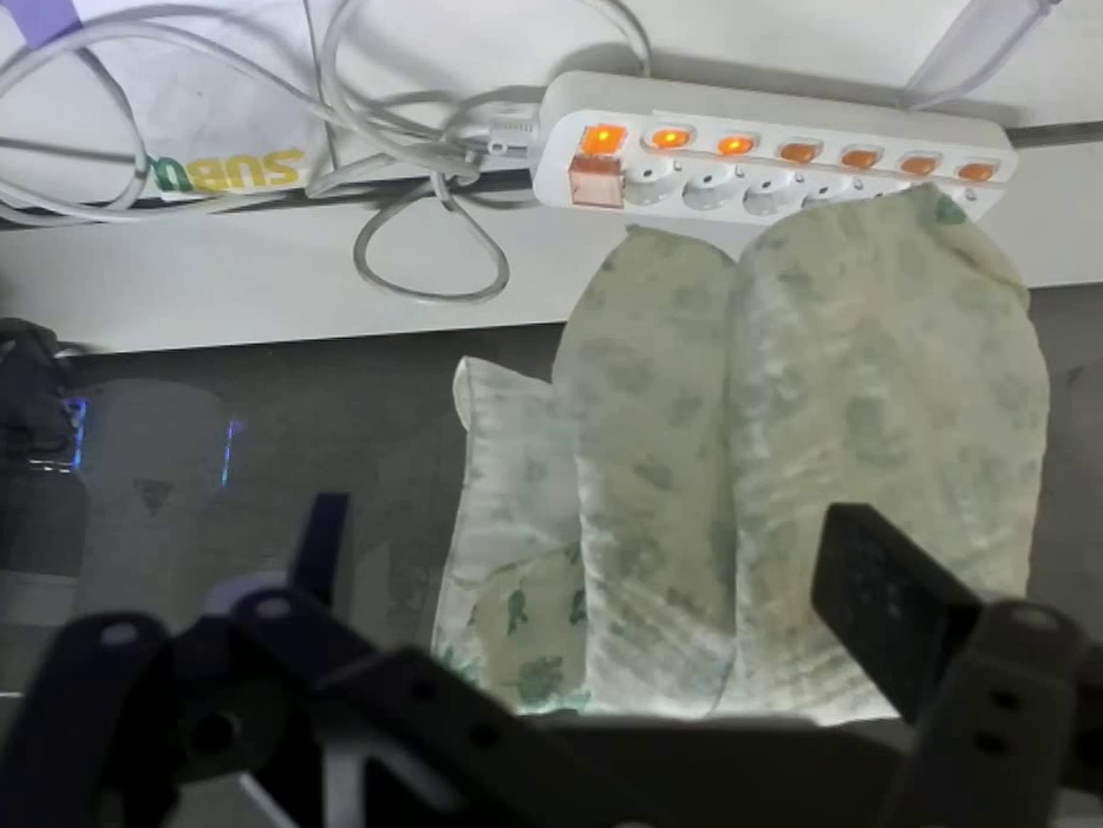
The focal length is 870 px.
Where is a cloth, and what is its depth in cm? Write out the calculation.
Position in the image: (808, 376)
Opposite edges: (469, 437), (1039, 462)
Span in the image = sqrt((1039 - 469)**2 + (462 - 437)**2) = 571 px
True span ~ 17.3 cm
Distance = focal length * true span / span in the image = 870 * 17.3 / 571 = 26.4 cm
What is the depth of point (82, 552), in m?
0.75
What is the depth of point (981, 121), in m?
0.56
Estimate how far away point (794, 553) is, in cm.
23.5
